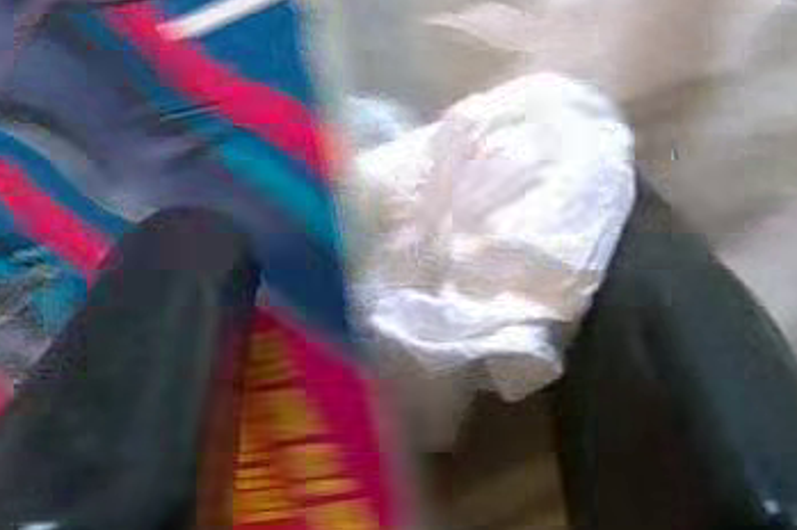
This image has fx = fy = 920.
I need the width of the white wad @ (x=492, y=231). 2.8 centimeters
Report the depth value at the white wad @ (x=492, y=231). 7.9 centimeters
